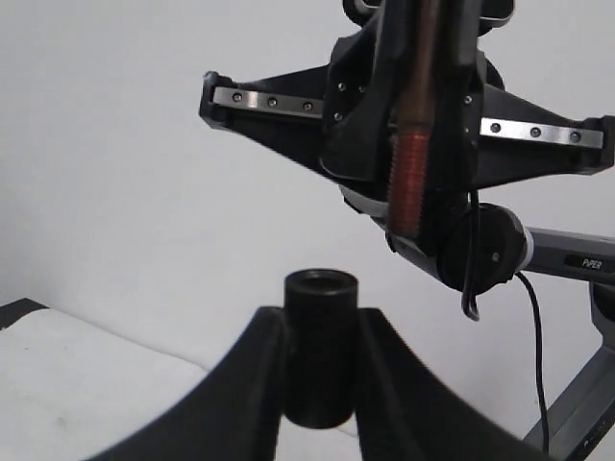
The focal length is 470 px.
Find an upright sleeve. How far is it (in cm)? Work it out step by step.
Pixel: (321, 355)
Opposite edges: (321, 269), (321, 428)
Span in the image = 428 - 269 = 159 px
True span ≈ 3.5 cm
Depth = focal length × true span / span in the image = 470 × 3.5 / 159 = 10.3 cm
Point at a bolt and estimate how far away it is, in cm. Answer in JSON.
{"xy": [408, 172], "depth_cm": 12.5}
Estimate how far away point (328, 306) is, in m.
0.102
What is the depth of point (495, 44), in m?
0.597
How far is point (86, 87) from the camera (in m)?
0.707
